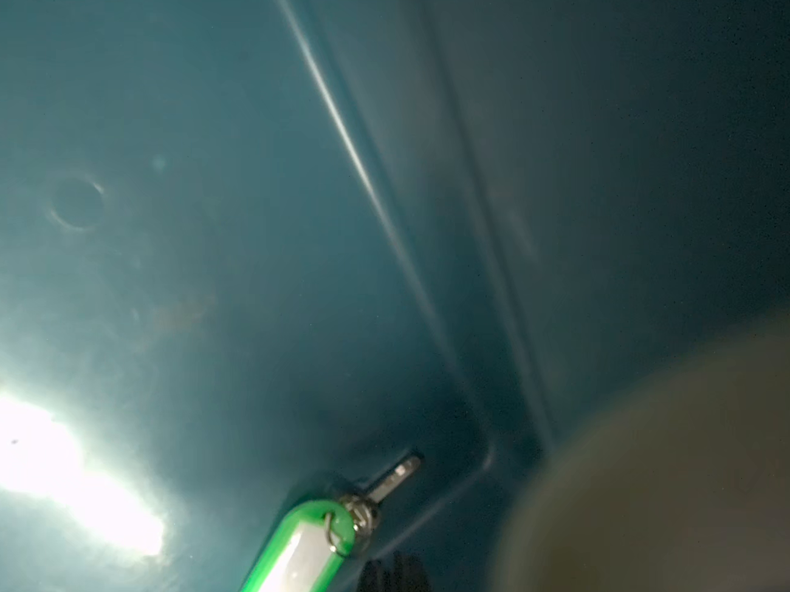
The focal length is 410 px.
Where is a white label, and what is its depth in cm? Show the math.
Pixel: (302, 561)
Endpoints: (277, 559), (315, 582)
Span in pixels = sqrt((315 - 277)**2 + (582 - 559)**2) = 44 px
Real span ~ 1.3 cm
Distance from the camera = focal length * real span / span in pixels = 410 * 1.3 / 44 = 12.1 cm
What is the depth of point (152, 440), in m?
0.103
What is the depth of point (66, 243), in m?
0.090
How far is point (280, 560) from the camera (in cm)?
11.3
